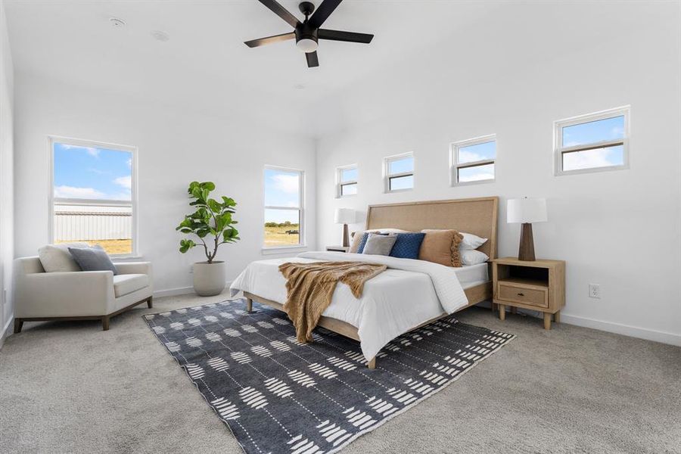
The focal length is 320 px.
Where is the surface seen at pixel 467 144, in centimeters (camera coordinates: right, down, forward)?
(170, -111, 432)

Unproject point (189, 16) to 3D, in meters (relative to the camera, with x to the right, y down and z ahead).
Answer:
(-1.45, -2.02, 3.11)

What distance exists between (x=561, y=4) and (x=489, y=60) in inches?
33.1

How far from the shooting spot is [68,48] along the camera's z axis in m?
3.48

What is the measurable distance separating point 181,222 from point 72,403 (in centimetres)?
324

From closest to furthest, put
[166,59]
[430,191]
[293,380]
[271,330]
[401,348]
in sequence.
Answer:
1. [293,380]
2. [401,348]
3. [271,330]
4. [166,59]
5. [430,191]

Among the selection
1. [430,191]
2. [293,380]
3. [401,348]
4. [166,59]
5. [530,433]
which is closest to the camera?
[530,433]

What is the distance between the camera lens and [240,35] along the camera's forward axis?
11.2 ft

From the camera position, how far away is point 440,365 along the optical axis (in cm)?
234

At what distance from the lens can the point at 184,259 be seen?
16.0 feet

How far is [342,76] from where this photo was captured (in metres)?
4.43

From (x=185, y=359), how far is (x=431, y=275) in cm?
212

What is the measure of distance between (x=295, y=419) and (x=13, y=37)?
4.48 meters

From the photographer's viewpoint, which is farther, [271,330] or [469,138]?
[469,138]

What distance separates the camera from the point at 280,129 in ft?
19.3

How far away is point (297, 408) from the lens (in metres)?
1.82

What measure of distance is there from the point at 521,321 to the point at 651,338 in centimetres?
100

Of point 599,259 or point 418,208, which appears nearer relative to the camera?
point 599,259

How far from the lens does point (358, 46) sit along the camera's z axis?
12.0ft

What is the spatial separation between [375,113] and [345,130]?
2.72 feet

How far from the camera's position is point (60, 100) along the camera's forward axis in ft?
13.0

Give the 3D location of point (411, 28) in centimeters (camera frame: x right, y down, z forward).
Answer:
(72, -203, 330)

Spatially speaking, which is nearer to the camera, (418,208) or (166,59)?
(166,59)
